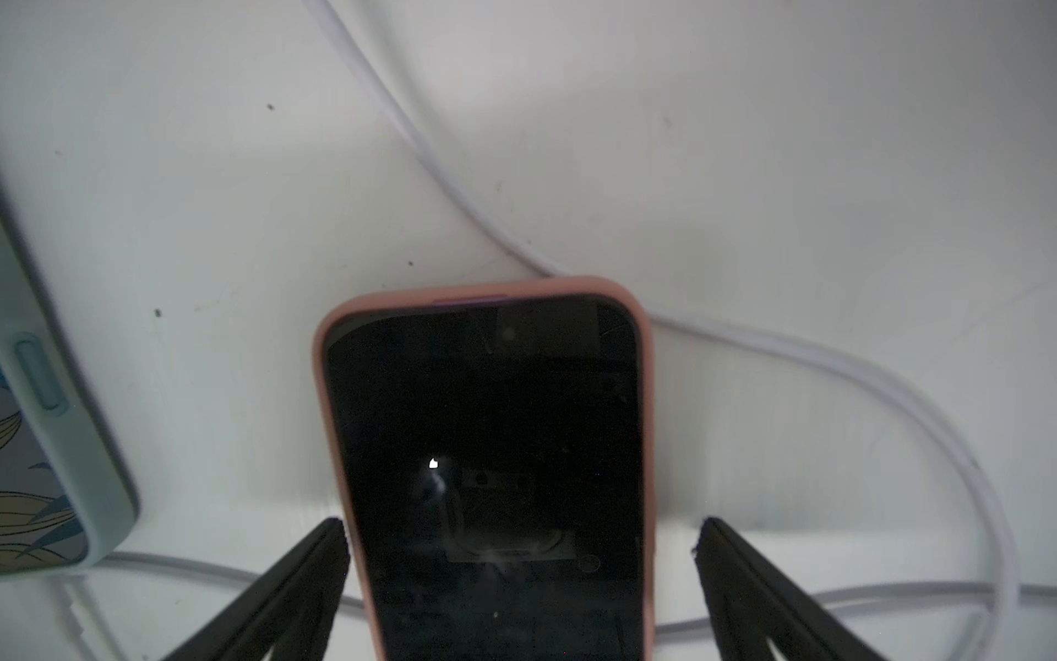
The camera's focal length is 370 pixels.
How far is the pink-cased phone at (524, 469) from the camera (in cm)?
8.7
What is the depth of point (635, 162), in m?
0.084
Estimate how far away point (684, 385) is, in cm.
9.4
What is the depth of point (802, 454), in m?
0.096
